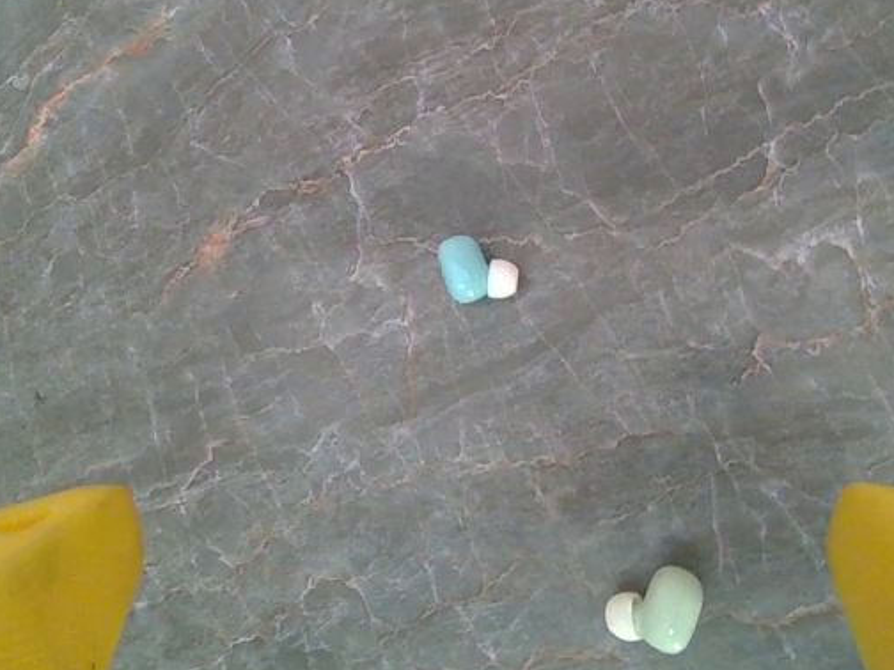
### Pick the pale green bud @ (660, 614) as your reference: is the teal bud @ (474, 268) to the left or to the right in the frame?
left

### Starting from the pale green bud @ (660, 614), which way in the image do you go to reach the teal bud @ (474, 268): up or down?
up

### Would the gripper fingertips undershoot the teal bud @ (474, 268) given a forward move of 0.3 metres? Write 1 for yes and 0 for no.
0

